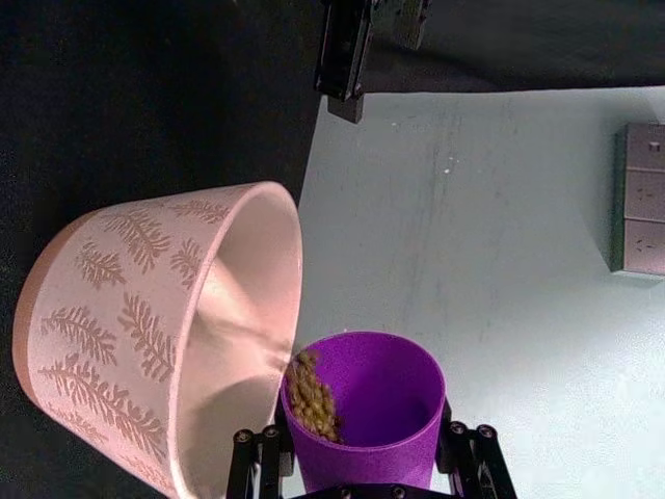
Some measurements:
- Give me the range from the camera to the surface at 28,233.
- I'd say 153 millimeters.
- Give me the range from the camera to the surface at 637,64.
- I'd say 685 millimeters.
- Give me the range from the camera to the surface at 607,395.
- I'd say 663 millimeters.
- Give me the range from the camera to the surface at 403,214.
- I'd say 775 millimeters.
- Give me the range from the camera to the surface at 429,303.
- I'd say 733 millimeters.
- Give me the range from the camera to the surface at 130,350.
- I'd say 124 millimeters.
